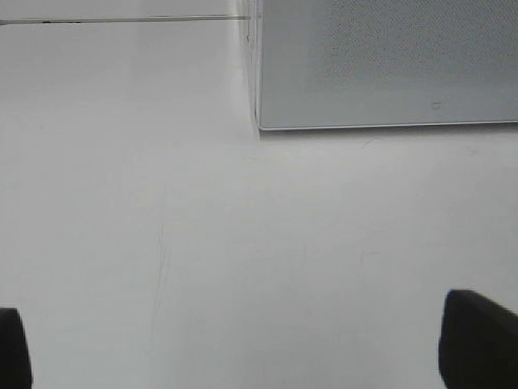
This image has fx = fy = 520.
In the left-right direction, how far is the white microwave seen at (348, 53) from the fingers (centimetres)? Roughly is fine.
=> 10 cm right
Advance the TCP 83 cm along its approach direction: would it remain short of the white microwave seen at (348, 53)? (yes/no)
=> no
